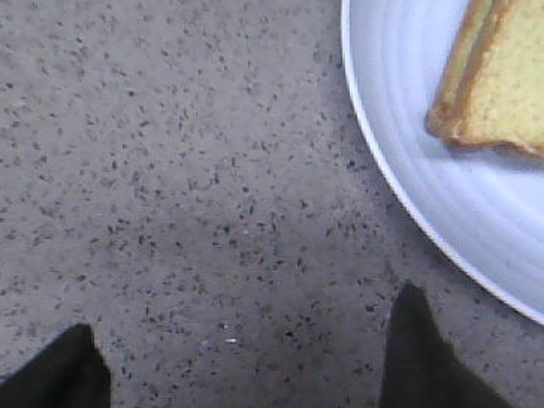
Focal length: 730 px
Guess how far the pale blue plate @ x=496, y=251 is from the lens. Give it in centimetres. Around 23.8 centimetres.
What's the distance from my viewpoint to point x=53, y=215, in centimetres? Around 25.7 centimetres.
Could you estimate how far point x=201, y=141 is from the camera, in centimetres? Around 26.3 centimetres.
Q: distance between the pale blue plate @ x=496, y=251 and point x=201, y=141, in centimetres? Around 10.8 centimetres.
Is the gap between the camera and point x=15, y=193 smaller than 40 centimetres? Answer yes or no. Yes.
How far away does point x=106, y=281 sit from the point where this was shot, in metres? Around 0.250 metres.
